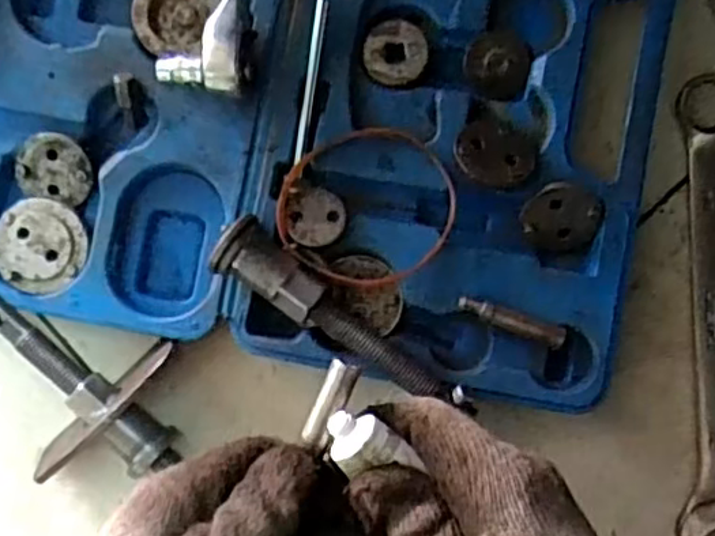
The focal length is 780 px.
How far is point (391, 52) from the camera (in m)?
0.41
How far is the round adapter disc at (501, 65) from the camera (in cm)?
41.7
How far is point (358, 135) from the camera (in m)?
0.39
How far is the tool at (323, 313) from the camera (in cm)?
39.6
